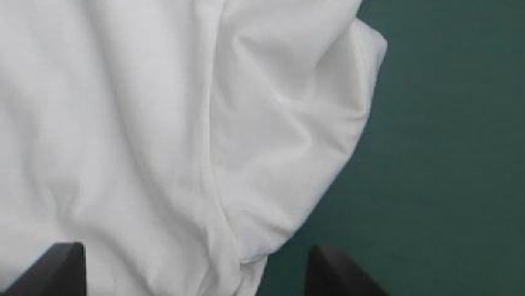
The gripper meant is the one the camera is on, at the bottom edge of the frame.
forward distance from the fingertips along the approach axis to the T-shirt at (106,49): 20.8 centimeters.
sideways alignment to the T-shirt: 4.3 centimeters left.
